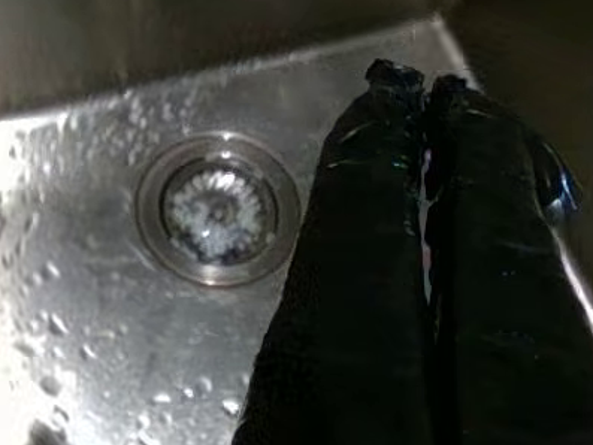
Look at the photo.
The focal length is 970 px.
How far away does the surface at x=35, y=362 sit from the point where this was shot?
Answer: about 60.6 centimeters
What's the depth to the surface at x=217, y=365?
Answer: about 63.8 centimeters
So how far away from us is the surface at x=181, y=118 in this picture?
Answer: about 69.6 centimeters
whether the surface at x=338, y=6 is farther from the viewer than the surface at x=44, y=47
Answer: yep
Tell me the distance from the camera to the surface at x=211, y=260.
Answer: about 66.3 centimeters
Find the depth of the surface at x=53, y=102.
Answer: about 66.0 centimeters
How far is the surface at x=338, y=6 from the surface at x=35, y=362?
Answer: about 32.2 centimeters
